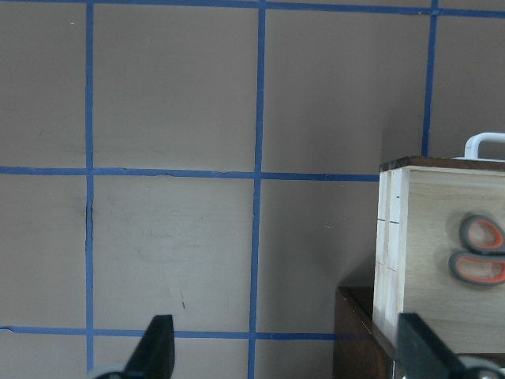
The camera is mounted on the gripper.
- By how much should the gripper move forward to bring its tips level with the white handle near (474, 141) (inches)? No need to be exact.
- 9 in
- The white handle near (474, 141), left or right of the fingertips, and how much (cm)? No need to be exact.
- 22 cm to the right
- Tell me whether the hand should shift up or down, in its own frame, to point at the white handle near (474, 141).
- up
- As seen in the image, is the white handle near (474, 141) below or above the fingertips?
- above
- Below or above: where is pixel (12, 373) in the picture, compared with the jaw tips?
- below
